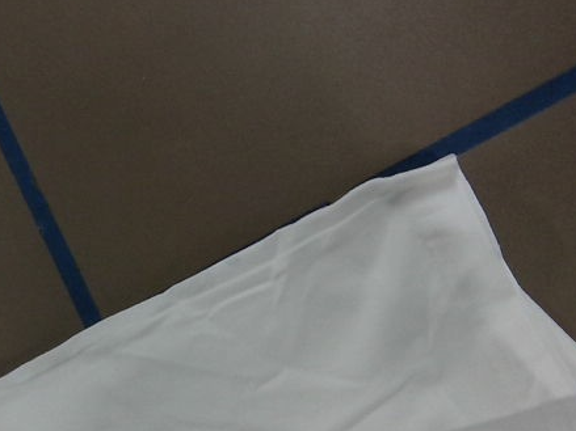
Please tell me the depth of the spot at pixel <255, 3> as seen from the camera. Use millimetres. No need to be exact. -> 283
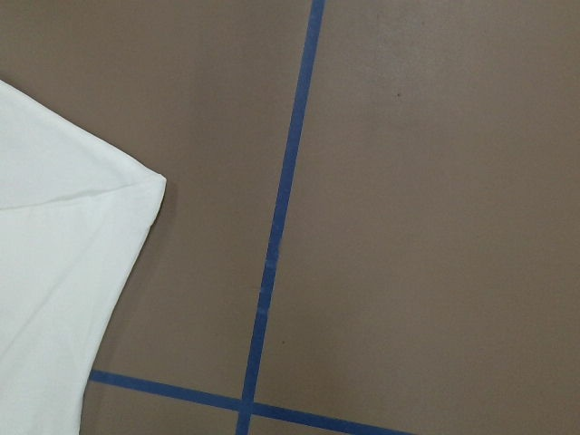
Please tell me the depth of the spot at pixel <214, 255> as seen from the camera. Use millimetres. No need to be exact. -> 339
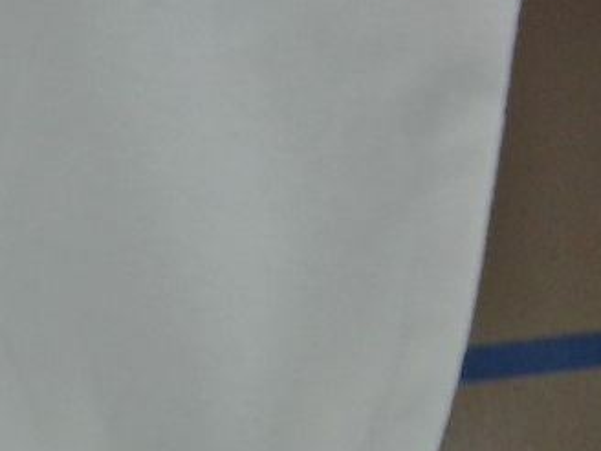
Please tell me the depth of the spot at pixel <360, 17> as seen from the camera. Use millimetres. No need to be exact. -> 205
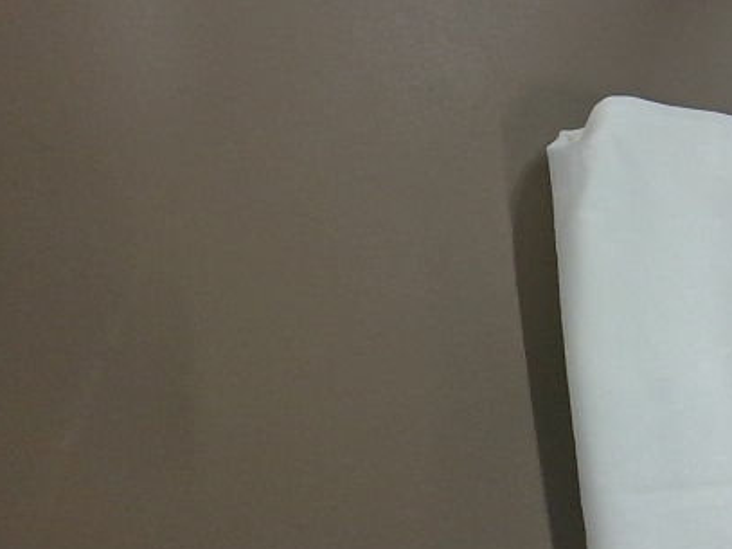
Please tell me the depth of the spot at pixel <51, 78> as seen from the camera. Use millimetres. No need to be exact. -> 277
